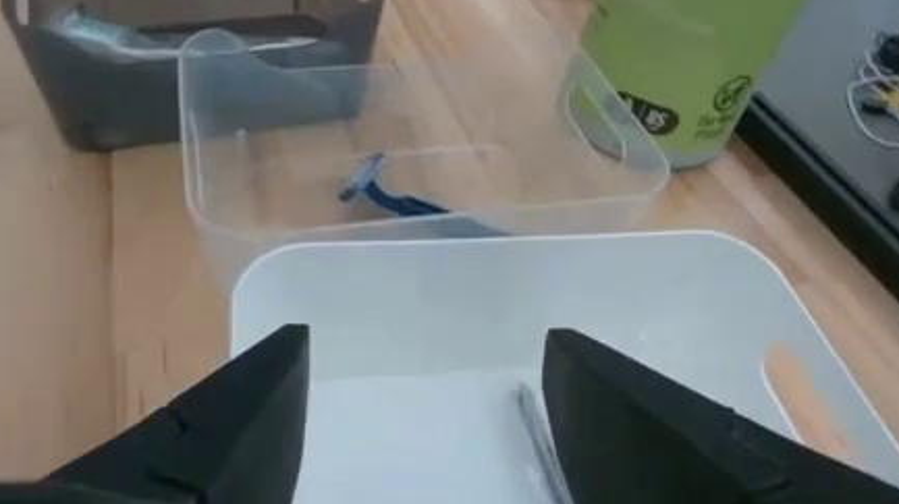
By how much should the gripper move forward to bring its tips level with the white tray seen at (694, 305)? A rough figure will do.
15 cm
Lateral shift needed to align the end effector with the white tray seen at (694, 305)? A rough figure will do.
Right 12 cm
how far the blue razor seen at (395, 196) from gripper fingers
A rough figure will do.
26 cm
